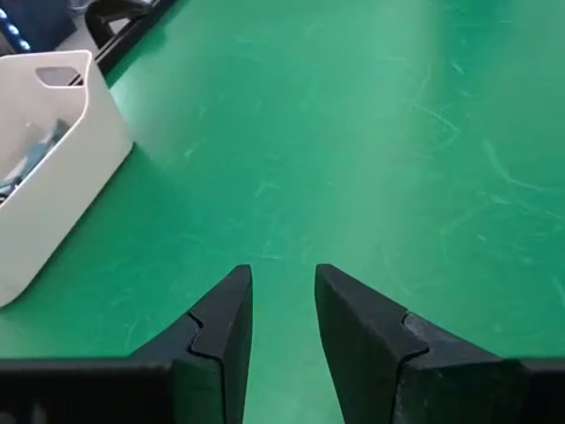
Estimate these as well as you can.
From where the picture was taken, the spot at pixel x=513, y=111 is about 25.3 centimeters away.
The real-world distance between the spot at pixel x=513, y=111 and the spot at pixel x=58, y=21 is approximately 363.1 centimeters.
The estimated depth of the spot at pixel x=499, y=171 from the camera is 22.7 centimeters.
